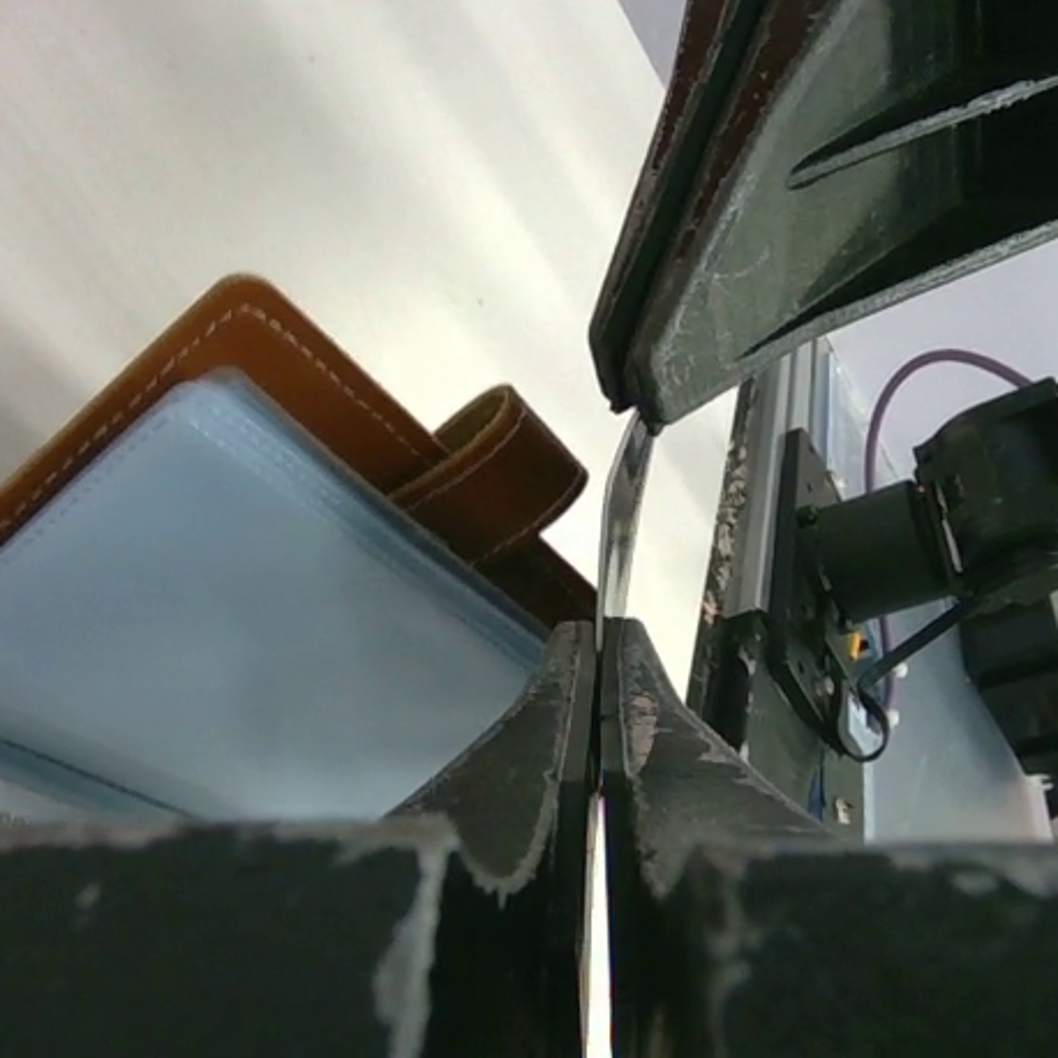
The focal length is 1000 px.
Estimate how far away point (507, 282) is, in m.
0.342
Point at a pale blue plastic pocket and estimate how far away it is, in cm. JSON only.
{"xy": [225, 641], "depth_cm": 14.9}
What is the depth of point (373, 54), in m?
0.312
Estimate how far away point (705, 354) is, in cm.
13.7
